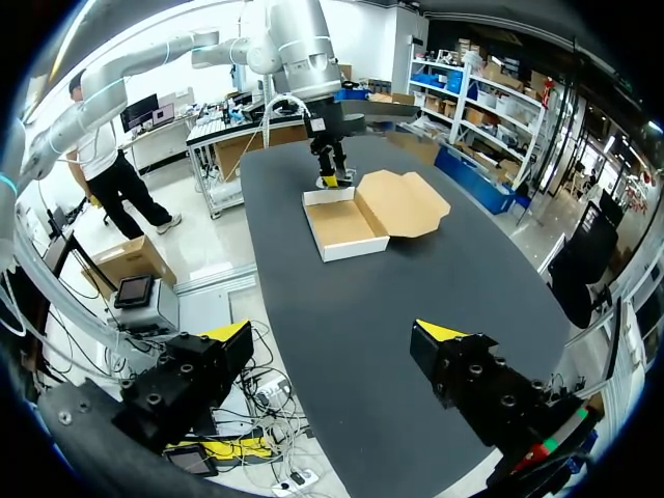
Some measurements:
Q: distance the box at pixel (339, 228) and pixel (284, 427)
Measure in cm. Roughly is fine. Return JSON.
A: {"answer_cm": 89}
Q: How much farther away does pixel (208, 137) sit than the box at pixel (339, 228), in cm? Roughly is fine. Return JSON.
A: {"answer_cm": 65}
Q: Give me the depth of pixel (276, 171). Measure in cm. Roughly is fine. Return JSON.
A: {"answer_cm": 70}
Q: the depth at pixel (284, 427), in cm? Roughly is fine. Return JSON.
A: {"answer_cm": 71}
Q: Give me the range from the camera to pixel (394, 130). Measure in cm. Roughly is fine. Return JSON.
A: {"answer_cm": 241}
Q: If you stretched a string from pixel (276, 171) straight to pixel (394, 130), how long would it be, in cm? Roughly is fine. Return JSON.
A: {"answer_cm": 234}
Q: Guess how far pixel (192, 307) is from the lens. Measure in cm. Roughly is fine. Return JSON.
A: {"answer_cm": 102}
